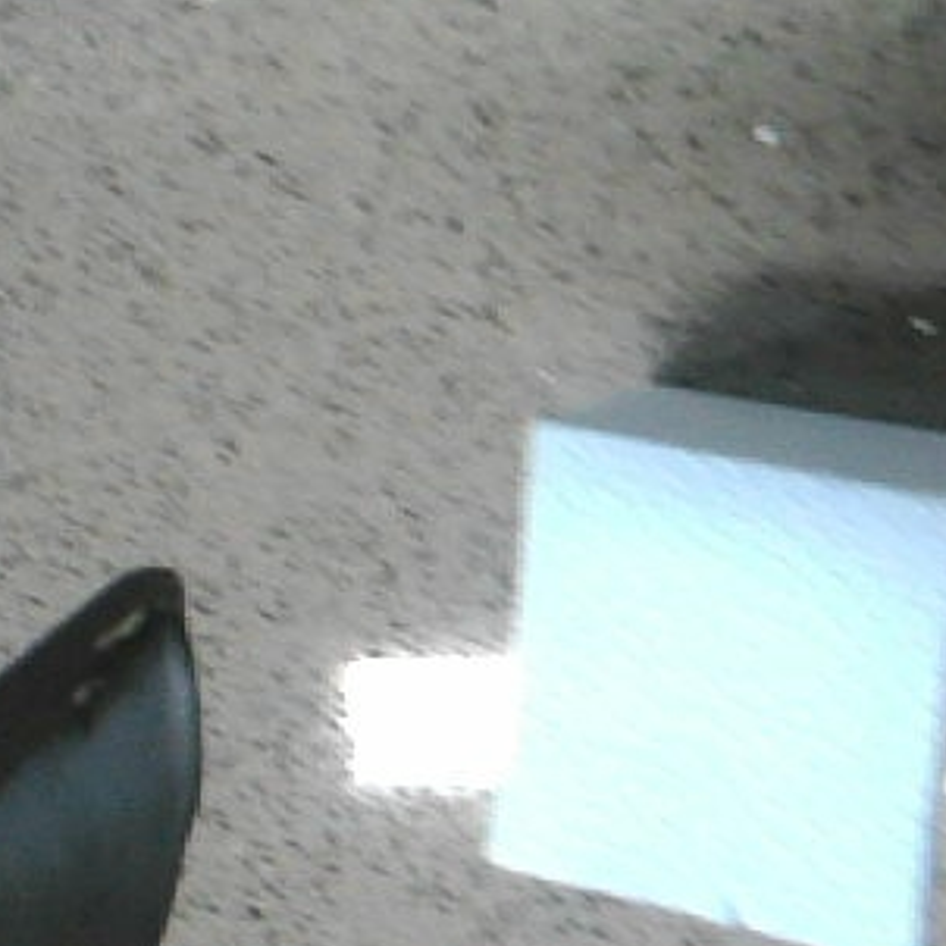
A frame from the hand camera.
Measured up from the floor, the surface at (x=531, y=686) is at 60 millimeters.
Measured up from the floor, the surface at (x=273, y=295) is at 0 millimeters.
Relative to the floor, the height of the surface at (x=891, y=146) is 0 millimeters.
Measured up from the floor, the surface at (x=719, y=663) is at 60 millimeters.
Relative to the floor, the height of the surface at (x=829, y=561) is 60 millimeters.
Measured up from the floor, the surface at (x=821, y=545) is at 60 millimeters.
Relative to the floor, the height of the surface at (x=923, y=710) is 61 millimeters.
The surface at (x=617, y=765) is 60 millimeters above the floor.
